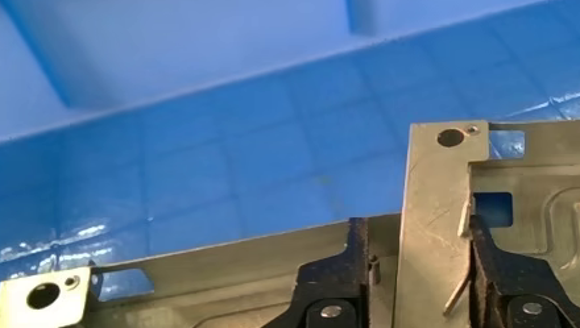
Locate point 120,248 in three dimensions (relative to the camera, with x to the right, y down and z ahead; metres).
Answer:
(-0.069, 0.036, 0.249)

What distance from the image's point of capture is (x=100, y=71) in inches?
11.73

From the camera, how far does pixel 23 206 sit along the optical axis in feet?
0.913

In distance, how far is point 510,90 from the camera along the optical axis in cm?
27.0

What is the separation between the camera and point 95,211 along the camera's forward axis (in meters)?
0.267

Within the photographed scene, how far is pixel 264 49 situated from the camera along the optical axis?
305 millimetres

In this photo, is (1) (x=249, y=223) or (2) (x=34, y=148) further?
(2) (x=34, y=148)

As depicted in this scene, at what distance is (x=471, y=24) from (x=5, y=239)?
0.822 feet

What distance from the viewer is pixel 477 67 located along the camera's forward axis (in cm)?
28.6

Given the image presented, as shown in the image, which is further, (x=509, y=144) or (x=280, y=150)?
(x=280, y=150)

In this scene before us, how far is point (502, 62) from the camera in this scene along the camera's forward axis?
285mm

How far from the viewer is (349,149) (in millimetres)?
263

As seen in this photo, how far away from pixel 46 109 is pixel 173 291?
145 millimetres

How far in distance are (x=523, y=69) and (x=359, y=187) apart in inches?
4.32

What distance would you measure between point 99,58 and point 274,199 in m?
0.113

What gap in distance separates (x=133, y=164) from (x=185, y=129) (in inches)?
1.17

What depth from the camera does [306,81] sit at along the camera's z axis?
0.304 metres

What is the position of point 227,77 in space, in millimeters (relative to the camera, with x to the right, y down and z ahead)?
(-31, -44, 312)

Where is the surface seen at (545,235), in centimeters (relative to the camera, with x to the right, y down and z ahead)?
(8.9, 2.4, 18.9)

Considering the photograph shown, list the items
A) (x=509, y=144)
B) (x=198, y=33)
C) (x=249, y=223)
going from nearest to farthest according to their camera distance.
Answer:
(x=509, y=144) → (x=249, y=223) → (x=198, y=33)

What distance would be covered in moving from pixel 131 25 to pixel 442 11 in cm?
15.6

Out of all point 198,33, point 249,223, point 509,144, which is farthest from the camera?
point 198,33
